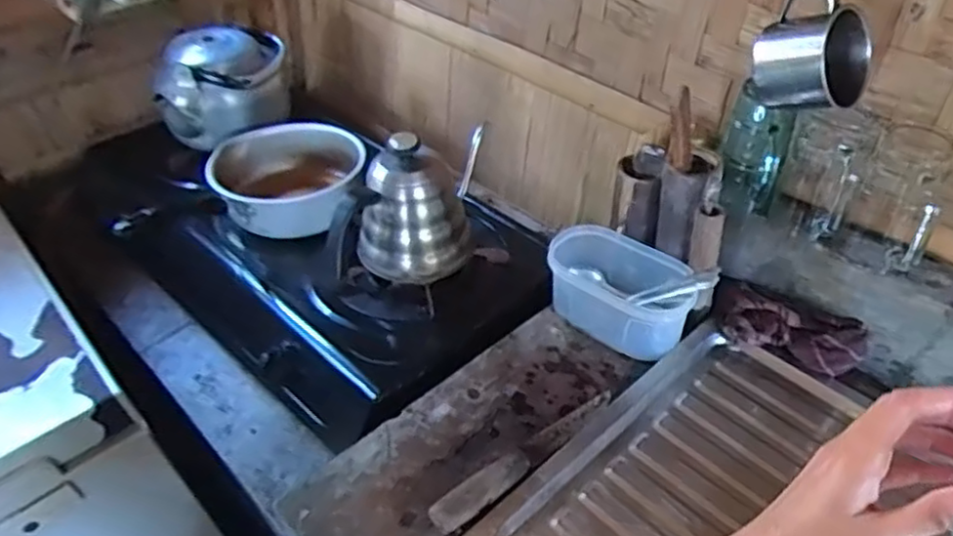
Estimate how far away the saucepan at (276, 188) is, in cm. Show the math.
Endpoints: (204, 168), (364, 168)
Actual size ≈ 21.7 cm
Size in the image = 364 − 204 = 160 px
Focal length ≈ 680 px
Depth = focal length × actual size / size in the image = 680 × 21.7 / 160 = 92.2 cm
